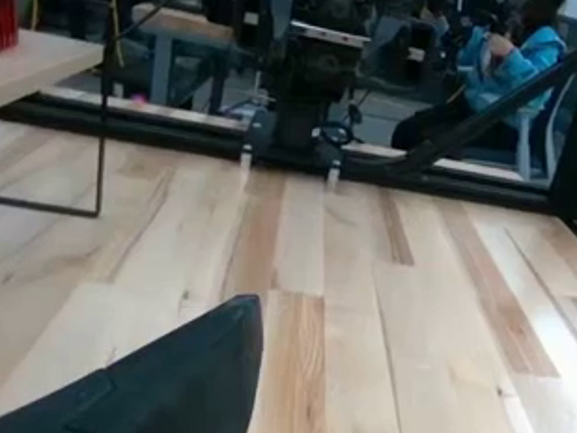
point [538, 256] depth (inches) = 24.8
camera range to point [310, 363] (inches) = 16.0
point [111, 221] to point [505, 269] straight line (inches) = 14.7
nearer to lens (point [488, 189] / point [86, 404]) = point [86, 404]
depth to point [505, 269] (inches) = 23.0
